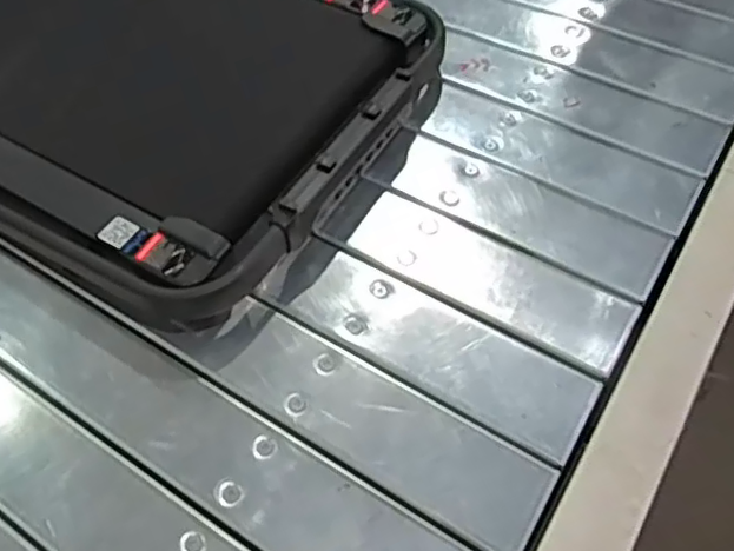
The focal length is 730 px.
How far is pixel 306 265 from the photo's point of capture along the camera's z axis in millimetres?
791

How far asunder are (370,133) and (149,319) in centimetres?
31.0

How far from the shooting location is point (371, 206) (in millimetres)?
844

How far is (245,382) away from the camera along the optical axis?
0.707m

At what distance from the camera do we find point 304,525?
633 millimetres

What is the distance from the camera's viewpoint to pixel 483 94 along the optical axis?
3.145 ft

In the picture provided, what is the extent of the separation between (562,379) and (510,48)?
0.494m

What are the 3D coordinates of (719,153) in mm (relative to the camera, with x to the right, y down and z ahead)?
(417, -147, 901)

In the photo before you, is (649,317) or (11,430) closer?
(11,430)

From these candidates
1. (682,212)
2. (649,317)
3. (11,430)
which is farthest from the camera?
(682,212)

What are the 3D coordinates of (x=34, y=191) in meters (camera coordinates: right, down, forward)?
(-0.356, -0.090, 0.756)

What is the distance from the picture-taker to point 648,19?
1109mm

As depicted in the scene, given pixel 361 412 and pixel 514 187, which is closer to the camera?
pixel 361 412

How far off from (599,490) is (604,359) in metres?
0.131

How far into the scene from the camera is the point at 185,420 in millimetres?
686

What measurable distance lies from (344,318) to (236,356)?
11.7 cm

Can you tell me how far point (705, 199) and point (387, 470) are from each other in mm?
477

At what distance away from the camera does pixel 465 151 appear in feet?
2.955

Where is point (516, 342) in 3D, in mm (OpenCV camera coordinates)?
(148, 65, 749)

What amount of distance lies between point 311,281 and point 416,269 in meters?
0.120

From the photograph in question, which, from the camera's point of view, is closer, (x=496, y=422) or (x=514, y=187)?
(x=496, y=422)

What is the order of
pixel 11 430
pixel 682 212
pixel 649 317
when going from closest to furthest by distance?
pixel 11 430, pixel 649 317, pixel 682 212

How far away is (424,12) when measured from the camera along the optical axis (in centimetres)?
95.1
